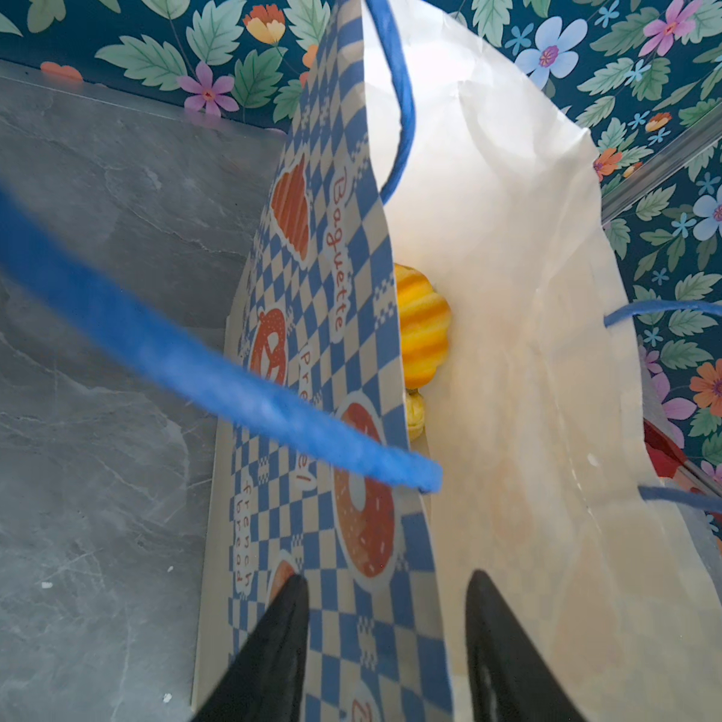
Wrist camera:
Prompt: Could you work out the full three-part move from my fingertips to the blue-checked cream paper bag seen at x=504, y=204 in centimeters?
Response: Looks like 7.1 cm right, 6.0 cm up and 19.8 cm forward.

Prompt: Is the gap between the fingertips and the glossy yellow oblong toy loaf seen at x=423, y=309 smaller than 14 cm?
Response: No

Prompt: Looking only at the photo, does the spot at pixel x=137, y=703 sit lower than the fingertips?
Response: Yes.

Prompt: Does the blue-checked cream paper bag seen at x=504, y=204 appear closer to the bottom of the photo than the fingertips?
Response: No.

